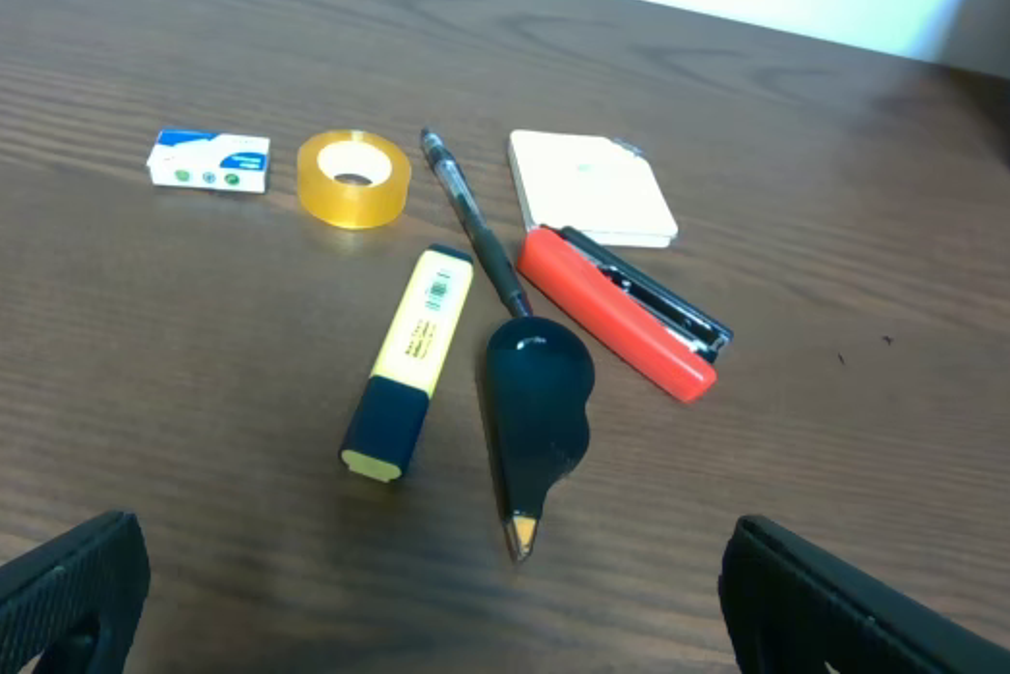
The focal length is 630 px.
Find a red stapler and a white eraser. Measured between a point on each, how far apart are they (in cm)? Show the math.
Red stapler: pixel (645, 323), depth ≈ 27.0 cm
White eraser: pixel (199, 161), depth ≈ 29.3 cm
Gap in the image plane ≈ 21.5 cm
Depth gap = 29.3 − 27.0 = 2.3 cm
Distance = √(gap in the image plane² + depth gap²) = √(21.5² + 2.3²) = 21.6 cm
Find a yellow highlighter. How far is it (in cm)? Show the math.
Location: (383, 431)
Edge pixels: (379, 351), (439, 373)
Apparent size = √((439 − 379)² + (373 − 351)²) = 64 px
Physical size ≈ 2.4 cm
Distance = focal length × physical size / apparent size = 630 × 2.4 / 64 = 23.6 cm
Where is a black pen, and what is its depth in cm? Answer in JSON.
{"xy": [491, 257], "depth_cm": 29.6}
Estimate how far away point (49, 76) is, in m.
0.336
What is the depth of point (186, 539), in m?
0.201
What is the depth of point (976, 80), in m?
0.562
